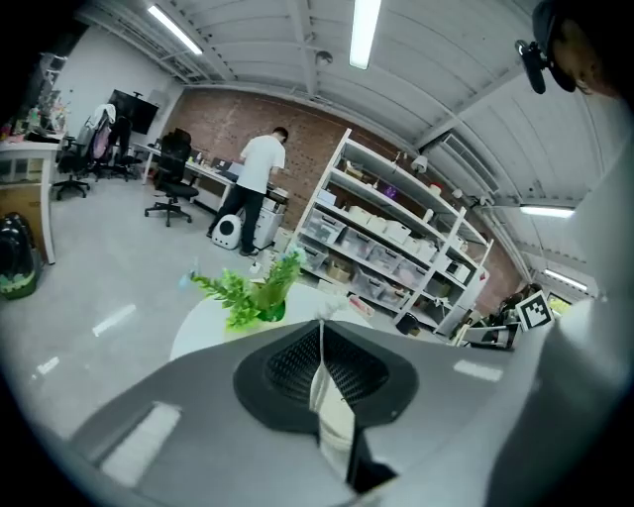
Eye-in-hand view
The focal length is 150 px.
Pixel (454, 262) lies at roughly 2.0 m from the camera.
Looking through the camera, pixel (289, 142) is about 2.2 m away.
The estimated depth of pixel (357, 191) from the camera is 2.1 m.
Measured point to point, pixel (393, 204) and pixel (357, 191) are 0.6 m apart.
In camera coordinates, pixel (449, 204) has a depth of 1.7 m.
The depth of pixel (419, 234) is 2.3 m.
Weighing pixel (393, 204) against pixel (206, 155) for camera distance, the nearer is pixel (393, 204).
